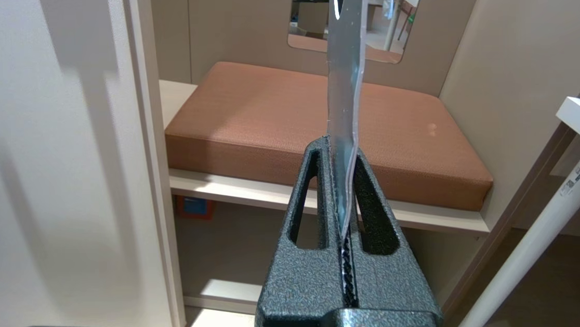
pixel 542,141 camera depth: 22.0 in.
pixel 157,24 range from camera: 38.5 in.
pixel 68,168 z-depth: 20.8 in.
3D dist pixel 68,168 to pixel 157,24: 23.9 in.
pixel 2,300 depth from viewpoint: 28.7 in.
camera distance difference pixel 145,297 vs pixel 542,47: 4.5 in.
depth of pixel 287,156: 26.1 in.
